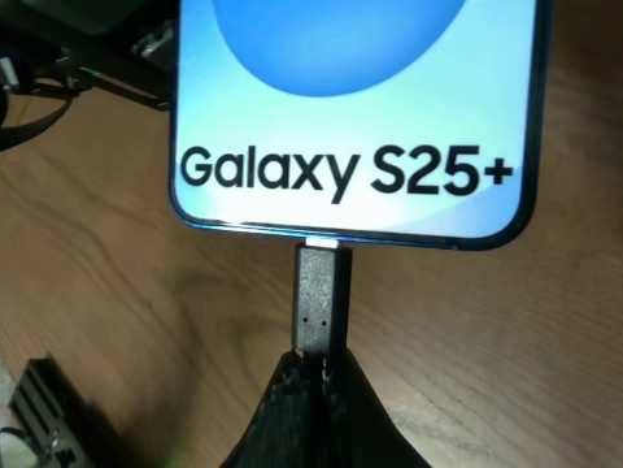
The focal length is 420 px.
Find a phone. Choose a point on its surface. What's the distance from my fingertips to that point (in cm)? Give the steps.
Where the fingertips would meet: at (305, 387), depth ≈ 9.5 cm
Phone: at (357, 104), depth ≈ 7.9 cm
Ahead = object depth - fingertip depth = 7.9 - 9.5 = -1.6 cm
Right of the fingertips ≈ 1.0 cm
Down from the fingertips ≈ -5.9 cm
Straight-line distance = sqrt(ahead^2 + right^2 + down^2) = sqrt((-1.6)^2 + 1.0^2 + (-5.9)^2) = 6.2 cm
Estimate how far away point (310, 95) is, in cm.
8.0
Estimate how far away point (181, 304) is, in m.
0.394
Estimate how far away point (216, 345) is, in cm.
36.1
